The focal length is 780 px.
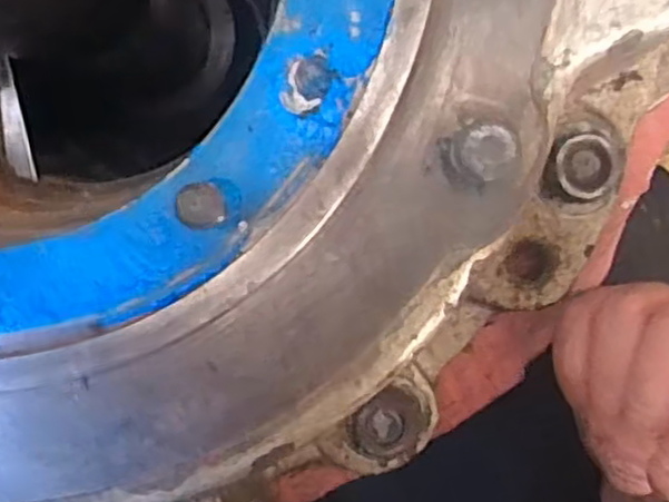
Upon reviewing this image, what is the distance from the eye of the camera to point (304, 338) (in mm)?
226

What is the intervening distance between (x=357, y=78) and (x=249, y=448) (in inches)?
4.37

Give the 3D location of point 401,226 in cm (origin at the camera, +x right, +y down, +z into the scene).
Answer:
(1.9, -0.7, 22.1)

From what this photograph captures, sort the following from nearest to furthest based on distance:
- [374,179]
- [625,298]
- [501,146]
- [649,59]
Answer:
[501,146] → [374,179] → [625,298] → [649,59]

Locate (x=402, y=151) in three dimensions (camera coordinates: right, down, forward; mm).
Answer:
(19, -28, 220)

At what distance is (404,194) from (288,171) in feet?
0.108

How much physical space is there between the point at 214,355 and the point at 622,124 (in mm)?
176

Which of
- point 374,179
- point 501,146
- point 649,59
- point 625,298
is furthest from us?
point 649,59

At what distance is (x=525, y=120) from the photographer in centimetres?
21.6

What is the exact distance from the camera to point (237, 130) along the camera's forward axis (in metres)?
0.221

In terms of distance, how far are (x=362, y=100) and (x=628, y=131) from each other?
129 millimetres

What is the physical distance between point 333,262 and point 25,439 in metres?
0.103

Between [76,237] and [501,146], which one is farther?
[76,237]

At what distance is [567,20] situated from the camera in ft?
0.709

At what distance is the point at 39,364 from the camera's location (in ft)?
0.748

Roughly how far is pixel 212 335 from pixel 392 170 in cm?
6.9

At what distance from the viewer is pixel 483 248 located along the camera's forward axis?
0.223 metres

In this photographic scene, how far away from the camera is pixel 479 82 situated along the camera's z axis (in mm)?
217

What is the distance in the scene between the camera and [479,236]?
0.721 ft

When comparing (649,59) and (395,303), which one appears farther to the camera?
(649,59)

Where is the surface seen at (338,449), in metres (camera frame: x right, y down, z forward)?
(0.002, 0.077, 0.303)

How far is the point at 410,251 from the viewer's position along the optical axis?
0.221 metres

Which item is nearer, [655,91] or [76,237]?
[76,237]
